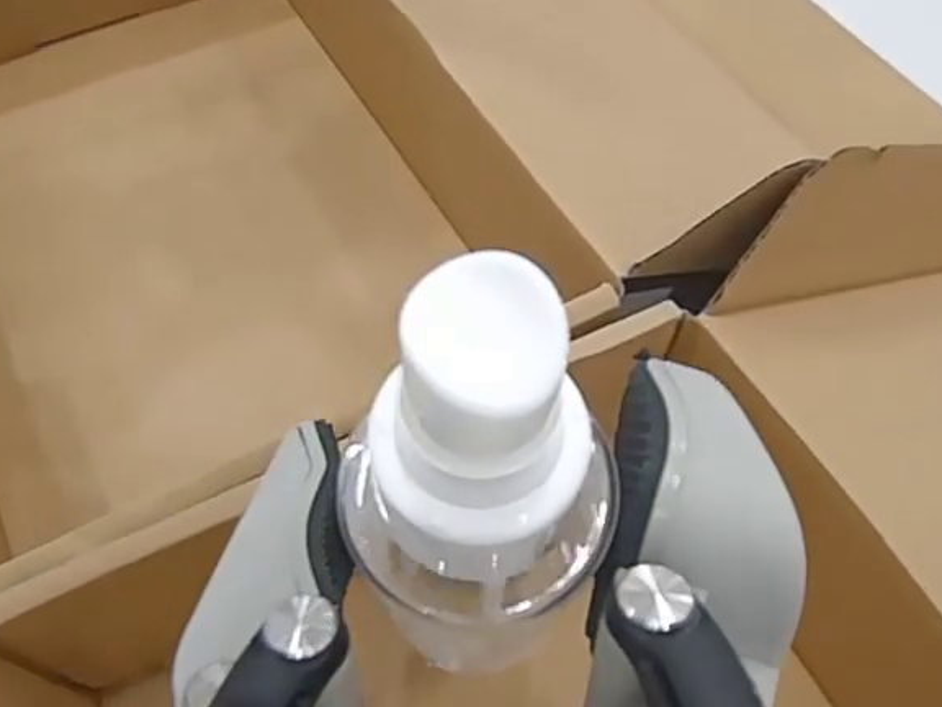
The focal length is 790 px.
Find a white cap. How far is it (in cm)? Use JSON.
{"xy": [484, 365], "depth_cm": 8.1}
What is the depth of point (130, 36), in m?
0.399
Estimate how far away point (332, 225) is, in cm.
34.0
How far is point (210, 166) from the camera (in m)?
0.355
